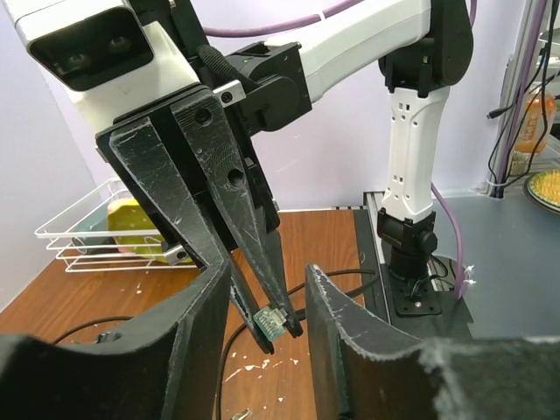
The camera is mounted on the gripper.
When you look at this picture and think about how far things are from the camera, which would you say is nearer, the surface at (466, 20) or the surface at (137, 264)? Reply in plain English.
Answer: Comparing how far the surface at (466, 20) and the surface at (137, 264) are from the camera, the nearer is the surface at (466, 20).
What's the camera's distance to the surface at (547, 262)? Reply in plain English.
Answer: In camera coordinates, the surface at (547, 262) has a depth of 60.2 cm.
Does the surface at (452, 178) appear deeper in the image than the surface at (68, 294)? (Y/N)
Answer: Y
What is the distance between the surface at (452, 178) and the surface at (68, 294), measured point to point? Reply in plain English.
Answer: From the surface at (452, 178) to the surface at (68, 294) it is 89.6 cm.
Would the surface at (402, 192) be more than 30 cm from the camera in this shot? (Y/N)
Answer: Y
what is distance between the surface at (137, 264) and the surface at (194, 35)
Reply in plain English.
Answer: The surface at (137, 264) and the surface at (194, 35) sit about 61.6 cm from each other.
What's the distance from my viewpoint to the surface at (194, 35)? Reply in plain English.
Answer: The range from the camera to the surface at (194, 35) is 23.2 cm.
